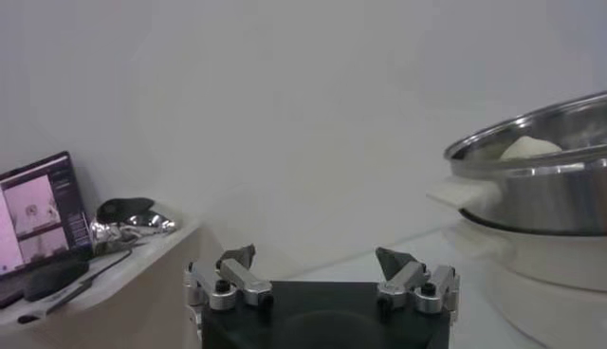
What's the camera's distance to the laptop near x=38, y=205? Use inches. 30.6 inches.
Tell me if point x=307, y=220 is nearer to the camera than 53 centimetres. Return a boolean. False
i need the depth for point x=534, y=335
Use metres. 0.335 metres.
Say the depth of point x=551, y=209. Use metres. 0.270 metres.
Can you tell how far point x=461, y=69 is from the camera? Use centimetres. 65.9 centimetres.
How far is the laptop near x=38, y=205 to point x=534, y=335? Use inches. 40.3 inches.
